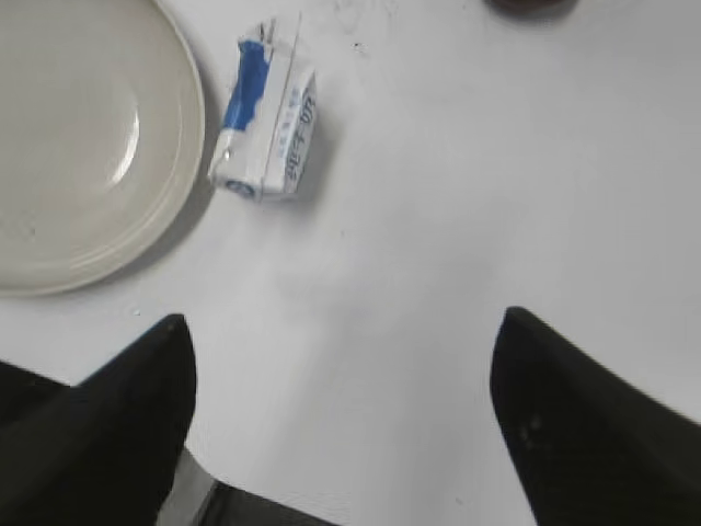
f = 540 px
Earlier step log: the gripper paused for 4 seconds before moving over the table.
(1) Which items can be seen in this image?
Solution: A pale round dish, a small white and blue carton, part of a dark brown object and two dark gripper fingers are visible on or above a white surface.
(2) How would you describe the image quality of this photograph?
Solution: The image is somewhat soft and low in detail, with adequate lighting and a bright reflection on the glossy dish.
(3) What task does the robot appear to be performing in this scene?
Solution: The gripper, open and empty, appears to be positioned over a table for handling the tabletop items, though the exact task is not clear.
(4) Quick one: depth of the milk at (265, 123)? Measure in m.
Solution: 0.243
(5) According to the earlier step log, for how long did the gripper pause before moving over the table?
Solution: 4 seconds
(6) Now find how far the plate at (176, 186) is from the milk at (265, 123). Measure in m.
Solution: 0.110
